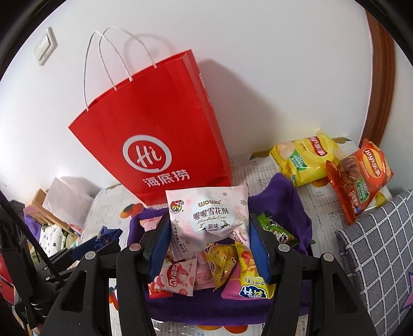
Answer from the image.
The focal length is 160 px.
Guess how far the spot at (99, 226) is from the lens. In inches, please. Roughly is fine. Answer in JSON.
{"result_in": 15}
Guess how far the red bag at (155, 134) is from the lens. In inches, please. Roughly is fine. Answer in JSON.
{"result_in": 8}
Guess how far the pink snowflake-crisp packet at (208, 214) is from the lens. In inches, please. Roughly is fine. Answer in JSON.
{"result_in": 4}
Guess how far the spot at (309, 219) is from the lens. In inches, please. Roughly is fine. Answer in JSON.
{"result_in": 8}
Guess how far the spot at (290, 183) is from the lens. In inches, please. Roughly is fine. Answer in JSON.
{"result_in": 10}
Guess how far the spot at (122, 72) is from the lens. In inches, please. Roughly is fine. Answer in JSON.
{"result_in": 9}
